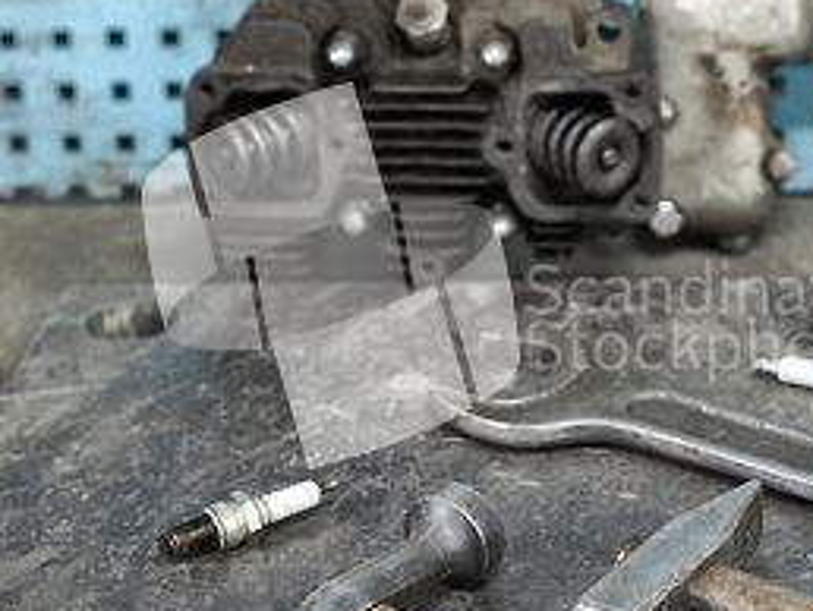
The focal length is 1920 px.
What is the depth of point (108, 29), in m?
0.989
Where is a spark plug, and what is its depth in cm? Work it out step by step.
Pixel: (241, 518)
Opposite edges: (159, 549), (335, 483)
Size in the image = √((335 − 159)² + (549 − 483)²) = 188 px
Real size ≈ 6.6 cm
Depth = focal length × real size / size in the image = 1920 × 6.6 / 188 = 67.4 cm
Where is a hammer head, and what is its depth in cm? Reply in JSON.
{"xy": [338, 609], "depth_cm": 60.1}
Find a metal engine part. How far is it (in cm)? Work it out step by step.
Pixel: (452, 83)
Opposite edges: (231, 33), (660, 133)
Size in the image = √((660 − 231)² + (133 − 33)²) = 441 px
Real size ≈ 19.4 cm
Depth = focal length × real size / size in the image = 1920 × 19.4 / 441 = 84.5 cm
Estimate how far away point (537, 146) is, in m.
0.838
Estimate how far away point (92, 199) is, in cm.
102.2
